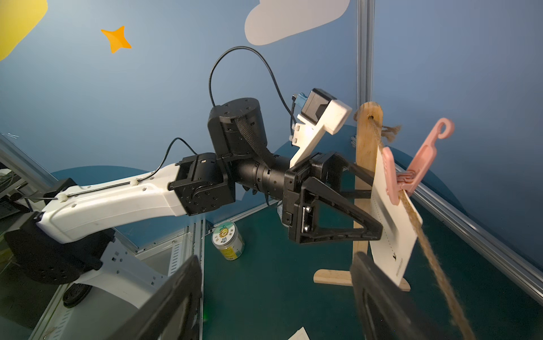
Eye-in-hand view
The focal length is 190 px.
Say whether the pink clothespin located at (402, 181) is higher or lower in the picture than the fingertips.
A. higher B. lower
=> A
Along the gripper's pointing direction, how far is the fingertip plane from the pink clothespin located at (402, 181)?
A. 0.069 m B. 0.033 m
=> A
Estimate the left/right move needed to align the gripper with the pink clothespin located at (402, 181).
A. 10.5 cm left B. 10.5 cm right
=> B
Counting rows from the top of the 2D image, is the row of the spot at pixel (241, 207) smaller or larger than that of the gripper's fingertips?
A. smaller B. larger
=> A
